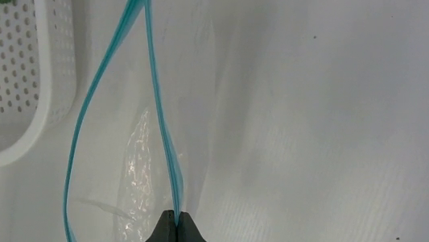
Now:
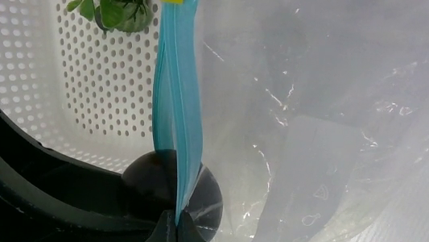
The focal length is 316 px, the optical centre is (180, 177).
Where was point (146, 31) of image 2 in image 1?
[14, 3]
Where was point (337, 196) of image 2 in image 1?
[201, 149]
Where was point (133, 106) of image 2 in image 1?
[6, 80]
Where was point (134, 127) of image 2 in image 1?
[9, 103]
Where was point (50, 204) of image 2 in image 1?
moved
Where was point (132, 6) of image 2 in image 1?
out of view
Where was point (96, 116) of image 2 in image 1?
out of view
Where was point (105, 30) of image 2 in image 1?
out of view
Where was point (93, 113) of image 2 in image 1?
out of view
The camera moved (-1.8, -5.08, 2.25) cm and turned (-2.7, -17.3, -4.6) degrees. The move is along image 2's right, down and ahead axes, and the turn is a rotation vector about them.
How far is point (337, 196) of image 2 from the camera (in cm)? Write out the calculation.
Match in image 1: (201, 149)
Lens distortion: small
Without the rotation = (201, 149) rotated by (2.7, 17.3, 4.6) degrees = (305, 137)
Shift in y = 137 - 196 = -59 px
Pixels from centre = 137 - 177 = -40 px
Depth = (focal length * move down - pixels from centre * move ahead) / shift = (316 * (-5.08) - (-40) * 2.25) / (-59) = (-1605.28 - (-90)) / (-59) = -1515.28 / (-59) = 25.7 cm
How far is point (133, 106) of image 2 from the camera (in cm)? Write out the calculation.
Match in image 1: (6, 80)
Lens distortion: small
Without the rotation = (6, 80) rotated by (2.7, 17.3, 4.6) degrees = (122, 66)
Shift in y = 66 - 106 = -40 px
Pixels from centre = 66 - 177 = -111 px
Depth = (focal length * move down - pixels from centre * move ahead) / shift = (316 * (-5.08) - (-111) * 2.25) / (-40) = (-1605.28 - (-249.75)) / (-40) = -1355.53 / (-40) = 33.9 cm
